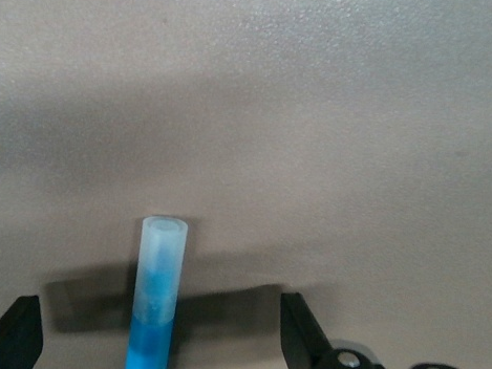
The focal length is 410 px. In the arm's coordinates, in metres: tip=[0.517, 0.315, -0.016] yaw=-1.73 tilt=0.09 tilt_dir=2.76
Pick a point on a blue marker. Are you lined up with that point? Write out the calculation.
Blue marker: pixel (152, 310)
Going straight down, the gripper lands at: (161, 301)
Gap right in the picture ≈ -0.001 m
Gap up in the picture ≈ 0.011 m (measured parallel to the ground, though from here the point appears below the landing spot)
Picture right, in the arm's axes = (cos(yaw), sin(yaw)) = (cos(-1.73), sin(-1.73)) = (-0.159, -0.987)
Picture up, in the arm's axes = (-sin(yaw), cos(yaw)) = (0.987, -0.159)
Move = gap right · picture right + gap up · picture up = -0.001 · (-0.159, -0.987) + 0.011 · (0.987, -0.159) = (0.011, -0.001) m
Target = tip + move = (0.517, 0.315) + (0.011, -0.001) = (0.528, 0.314) m
Length of the move = √(0.011² + (-0.001)²) = 0.011 m
Lined up (within 0.02 m)? 0.011 < 0.02, so yes
